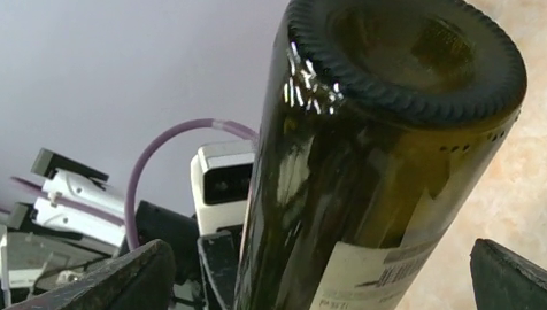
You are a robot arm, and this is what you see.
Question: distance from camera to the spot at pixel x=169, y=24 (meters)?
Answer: 0.805 meters

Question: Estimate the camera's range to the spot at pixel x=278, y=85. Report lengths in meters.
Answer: 0.136 meters

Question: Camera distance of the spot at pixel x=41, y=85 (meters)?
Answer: 0.807 meters

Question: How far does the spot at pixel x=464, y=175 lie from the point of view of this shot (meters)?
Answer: 0.134 meters

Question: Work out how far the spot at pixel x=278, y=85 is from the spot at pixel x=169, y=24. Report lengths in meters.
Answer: 0.712 meters

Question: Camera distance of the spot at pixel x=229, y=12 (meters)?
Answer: 0.814 meters

